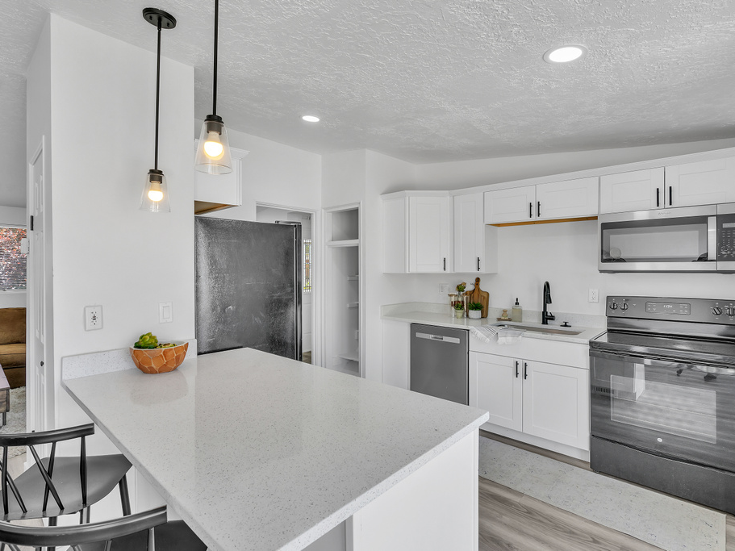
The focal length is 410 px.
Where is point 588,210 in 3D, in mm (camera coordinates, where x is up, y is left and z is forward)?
(467, -1596, 2990)

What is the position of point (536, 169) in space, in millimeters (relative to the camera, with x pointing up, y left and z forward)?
(927, -1465, 3591)

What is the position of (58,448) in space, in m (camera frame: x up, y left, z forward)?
(-0.75, 1.34, 1.75)

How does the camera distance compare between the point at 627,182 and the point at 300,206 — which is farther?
the point at 300,206

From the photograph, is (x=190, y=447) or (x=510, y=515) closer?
(x=190, y=447)

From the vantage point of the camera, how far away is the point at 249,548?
70cm

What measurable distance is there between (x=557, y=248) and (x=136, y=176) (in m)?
3.10

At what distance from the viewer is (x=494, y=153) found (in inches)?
143

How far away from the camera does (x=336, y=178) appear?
383 cm

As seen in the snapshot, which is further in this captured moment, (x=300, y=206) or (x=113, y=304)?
(x=300, y=206)

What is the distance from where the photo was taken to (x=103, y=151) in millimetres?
1843

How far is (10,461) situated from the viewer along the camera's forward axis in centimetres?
286

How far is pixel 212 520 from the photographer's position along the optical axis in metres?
0.78

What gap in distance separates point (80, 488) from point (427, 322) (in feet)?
8.74

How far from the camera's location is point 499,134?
307 cm

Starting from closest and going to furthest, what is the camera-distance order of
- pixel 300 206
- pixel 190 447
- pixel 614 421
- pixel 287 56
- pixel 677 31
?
1. pixel 190 447
2. pixel 677 31
3. pixel 287 56
4. pixel 614 421
5. pixel 300 206

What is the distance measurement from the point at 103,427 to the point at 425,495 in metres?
1.00

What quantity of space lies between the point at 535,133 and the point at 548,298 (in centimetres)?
132

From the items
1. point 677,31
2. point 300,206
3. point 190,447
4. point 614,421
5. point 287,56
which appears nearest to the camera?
point 190,447

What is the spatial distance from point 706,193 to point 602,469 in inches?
73.4

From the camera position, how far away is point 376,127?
3.08 metres

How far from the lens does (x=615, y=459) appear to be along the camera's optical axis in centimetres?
265

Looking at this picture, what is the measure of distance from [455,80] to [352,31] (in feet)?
2.27
